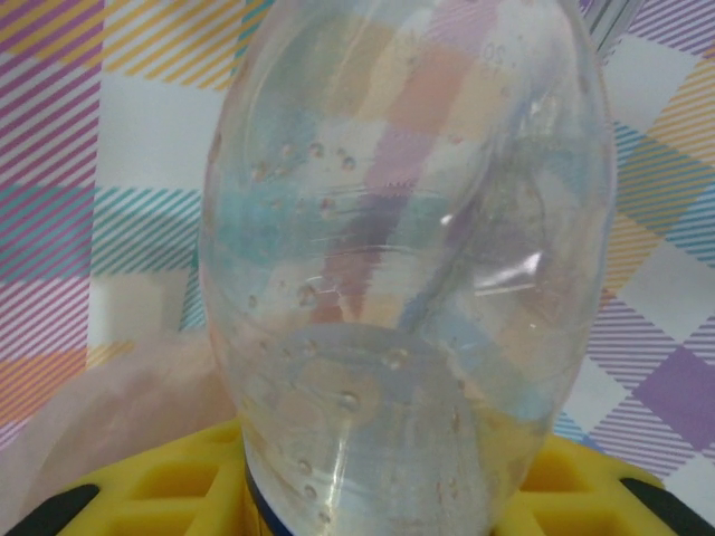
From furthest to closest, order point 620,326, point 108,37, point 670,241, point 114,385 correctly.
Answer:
point 620,326 → point 670,241 → point 108,37 → point 114,385

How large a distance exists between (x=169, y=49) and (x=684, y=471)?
26.81 inches

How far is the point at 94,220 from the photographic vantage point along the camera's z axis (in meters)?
0.346

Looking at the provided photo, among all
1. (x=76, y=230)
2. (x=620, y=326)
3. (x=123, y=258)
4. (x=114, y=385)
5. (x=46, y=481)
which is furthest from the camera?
(x=620, y=326)

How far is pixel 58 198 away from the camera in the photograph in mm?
321

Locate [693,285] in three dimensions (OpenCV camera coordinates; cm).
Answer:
(39.0, 1.8, 49.4)

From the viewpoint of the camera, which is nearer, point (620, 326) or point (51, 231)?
point (51, 231)

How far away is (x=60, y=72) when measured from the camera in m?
0.273

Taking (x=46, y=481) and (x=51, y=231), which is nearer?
(x=46, y=481)

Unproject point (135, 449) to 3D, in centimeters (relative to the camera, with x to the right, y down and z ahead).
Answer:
(-14.0, 11.7, 28.3)

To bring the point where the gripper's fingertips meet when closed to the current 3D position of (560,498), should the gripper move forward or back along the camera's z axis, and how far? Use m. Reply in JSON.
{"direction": "back", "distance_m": 0.036}

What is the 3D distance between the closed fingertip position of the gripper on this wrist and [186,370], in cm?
22.8

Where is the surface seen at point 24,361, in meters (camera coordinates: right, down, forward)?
(-0.294, 0.082, 0.390)

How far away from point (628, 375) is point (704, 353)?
3.39 inches

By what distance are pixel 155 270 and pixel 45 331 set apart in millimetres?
105

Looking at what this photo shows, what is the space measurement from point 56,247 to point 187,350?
0.153 meters

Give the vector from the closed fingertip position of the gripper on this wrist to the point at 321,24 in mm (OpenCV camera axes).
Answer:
(-15, -153, 117)

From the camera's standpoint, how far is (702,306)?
0.489 m

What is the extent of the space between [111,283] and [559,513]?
414mm

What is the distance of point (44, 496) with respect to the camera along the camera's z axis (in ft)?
0.670

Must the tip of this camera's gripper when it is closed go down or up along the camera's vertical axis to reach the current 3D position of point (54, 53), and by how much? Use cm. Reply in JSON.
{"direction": "up", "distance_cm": 16.8}

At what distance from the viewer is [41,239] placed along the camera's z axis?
0.332m

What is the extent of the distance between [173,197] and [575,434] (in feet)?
1.948

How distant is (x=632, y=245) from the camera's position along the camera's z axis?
53.6 centimetres

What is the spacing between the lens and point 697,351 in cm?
49.5

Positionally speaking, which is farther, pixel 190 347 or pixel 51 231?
pixel 51 231

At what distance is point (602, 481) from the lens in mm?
61
